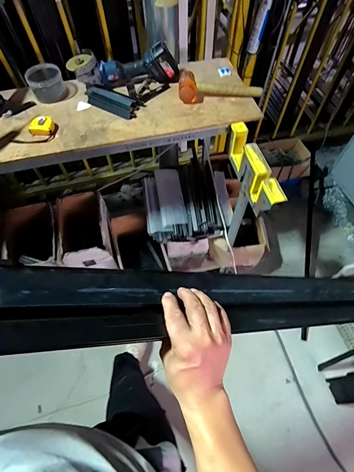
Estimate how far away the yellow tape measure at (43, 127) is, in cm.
88.4
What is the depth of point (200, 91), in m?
0.923
